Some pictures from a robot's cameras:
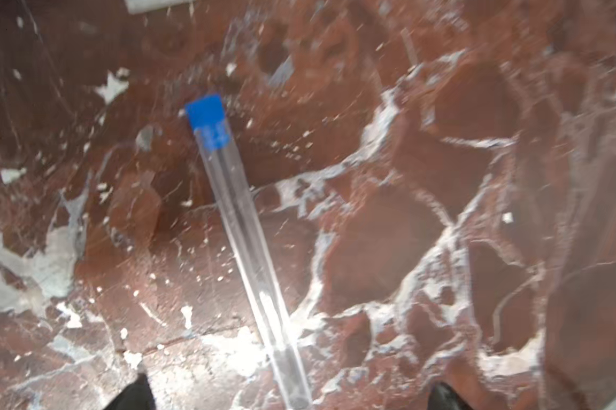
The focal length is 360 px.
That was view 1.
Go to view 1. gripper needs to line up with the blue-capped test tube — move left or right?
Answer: left
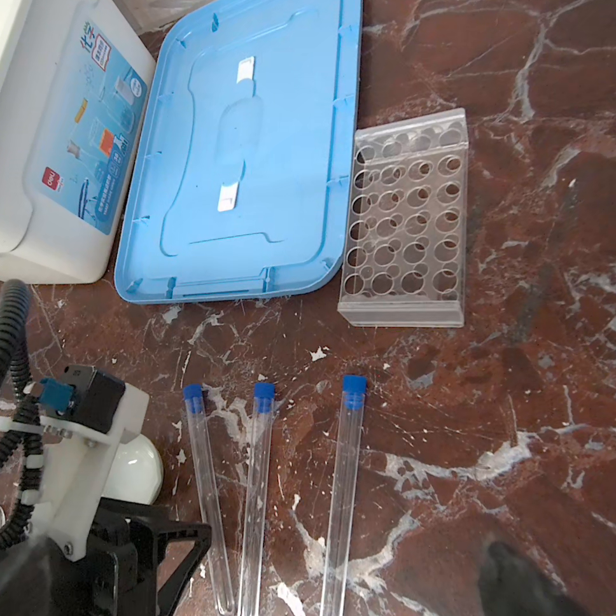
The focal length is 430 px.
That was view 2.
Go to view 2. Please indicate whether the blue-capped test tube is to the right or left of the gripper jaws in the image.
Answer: left
